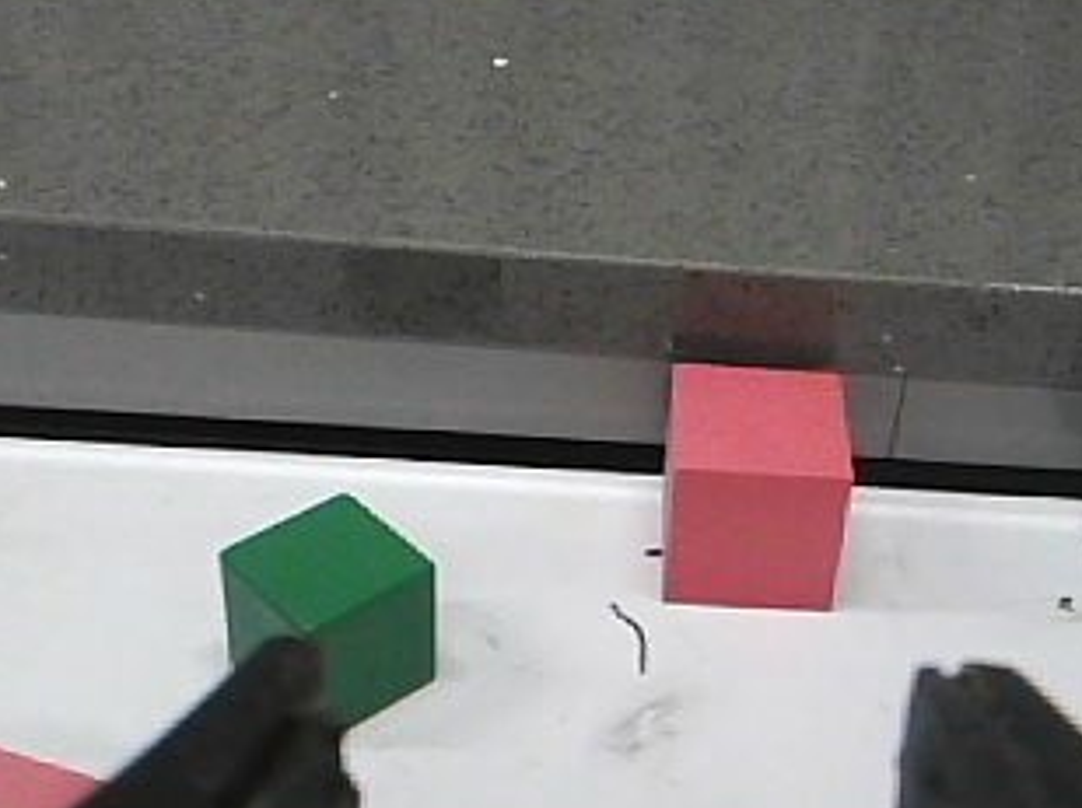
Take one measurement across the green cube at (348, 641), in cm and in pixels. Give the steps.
Actual size ≈ 6.6 cm
Opposite edges: (288, 521), (382, 709)
Size in the image = √((382 − 288)² + (709 − 521)²) = 210 px
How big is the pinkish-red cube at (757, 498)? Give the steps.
Actual size ≈ 8.2 cm
Opposite edges: (750, 607), (766, 369)
Size in the image = √((766 − 750)² + (607 − 369)²) = 239 px
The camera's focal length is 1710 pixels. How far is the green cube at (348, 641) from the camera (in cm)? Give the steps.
Depth = focal length × actual size ÷ size in the image = 1710 × 6.6 ÷ 210 = 53.7 cm
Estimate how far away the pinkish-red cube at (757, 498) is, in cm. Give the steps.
Depth = focal length × actual size ÷ size in the image = 1710 × 8.2 ÷ 239 = 58.7 cm
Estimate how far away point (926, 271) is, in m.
0.60
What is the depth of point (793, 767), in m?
0.54
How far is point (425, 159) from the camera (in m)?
0.64
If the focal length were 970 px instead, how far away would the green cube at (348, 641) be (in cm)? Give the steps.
Depth = focal length × actual size ÷ size in the image = 970 × 6.6 ÷ 210 = 30.5 cm
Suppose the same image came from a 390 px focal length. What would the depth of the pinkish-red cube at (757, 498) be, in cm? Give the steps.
Depth = focal length × actual size ÷ size in the image = 390 × 8.2 ÷ 239 = 13.4 cm
